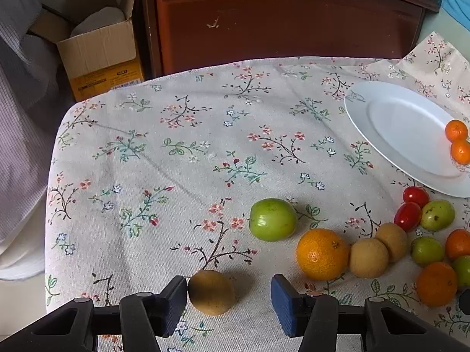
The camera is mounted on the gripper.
Scanning the photo bottom row first and moving up, which gets encountered earlier, the big green fruit at (x=273, y=219) or the brown fruit at (x=212, y=292)? the brown fruit
If the flowered cloth at (x=153, y=148) were pushed directly away from the centre of the photo, which way would it move in the image, left or right? left
